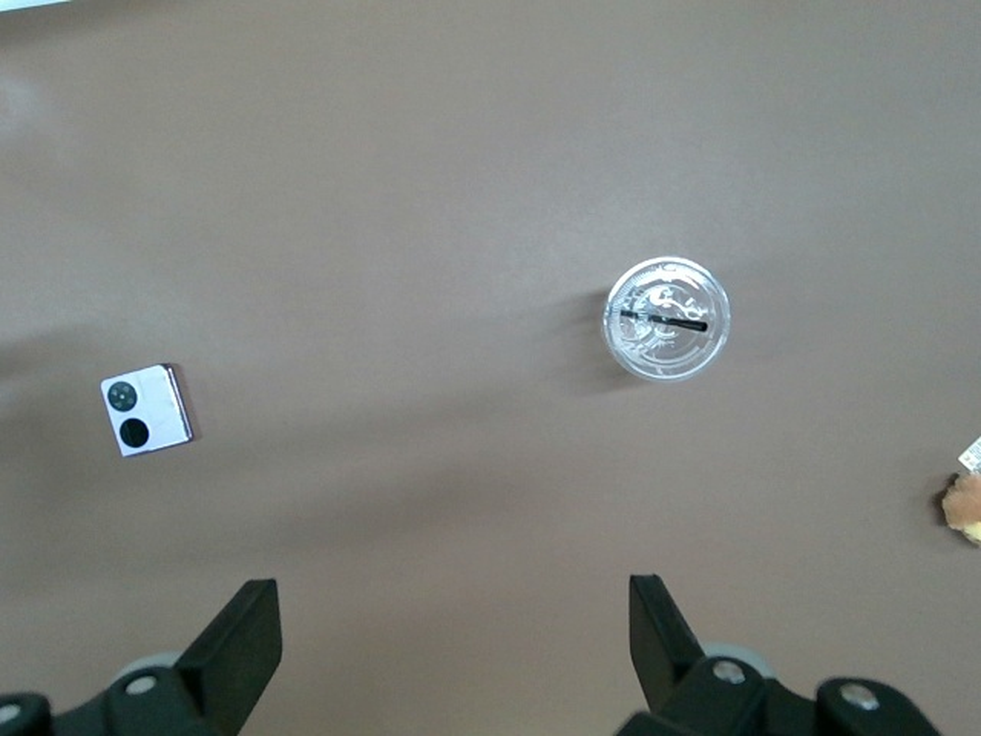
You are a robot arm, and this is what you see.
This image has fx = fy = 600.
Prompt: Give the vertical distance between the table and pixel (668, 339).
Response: It's 77 millimeters up.

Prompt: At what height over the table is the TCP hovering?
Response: The tips are 452 millimeters up.

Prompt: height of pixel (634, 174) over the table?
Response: Its height is 0 millimeters.

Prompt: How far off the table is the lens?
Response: It's 608 millimeters up.

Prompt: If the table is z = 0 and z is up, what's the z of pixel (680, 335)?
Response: Its height is 80 millimeters.

